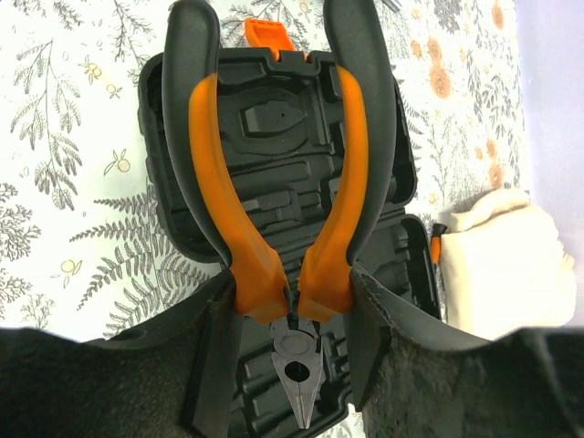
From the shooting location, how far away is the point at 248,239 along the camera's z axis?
0.102 metres

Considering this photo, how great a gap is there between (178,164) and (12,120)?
186 millimetres

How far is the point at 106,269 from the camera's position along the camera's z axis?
0.759ft

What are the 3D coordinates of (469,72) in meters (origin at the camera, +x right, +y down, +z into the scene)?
(0.246, -0.213, 0.500)

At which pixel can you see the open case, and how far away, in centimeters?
[274,155], 29.8 centimeters

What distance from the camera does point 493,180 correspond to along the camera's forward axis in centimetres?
51.9

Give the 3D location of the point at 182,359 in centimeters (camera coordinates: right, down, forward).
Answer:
(-2.1, 2.6, 6.8)

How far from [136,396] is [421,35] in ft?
1.634

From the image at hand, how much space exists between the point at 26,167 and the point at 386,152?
22.1 cm

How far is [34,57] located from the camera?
0.215 meters

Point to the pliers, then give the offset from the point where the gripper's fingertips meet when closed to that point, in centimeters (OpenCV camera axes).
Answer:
[258, 274], offset (-1.0, -0.3, -4.3)

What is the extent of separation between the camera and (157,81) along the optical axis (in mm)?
235

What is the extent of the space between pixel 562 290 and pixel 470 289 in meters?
0.194

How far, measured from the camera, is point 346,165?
0.290ft

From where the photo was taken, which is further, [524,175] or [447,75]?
[524,175]

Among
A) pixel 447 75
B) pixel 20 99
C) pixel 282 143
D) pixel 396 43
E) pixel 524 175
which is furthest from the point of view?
pixel 524 175

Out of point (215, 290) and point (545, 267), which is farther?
point (545, 267)

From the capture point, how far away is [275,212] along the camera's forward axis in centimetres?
28.2

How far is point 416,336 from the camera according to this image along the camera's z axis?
71mm
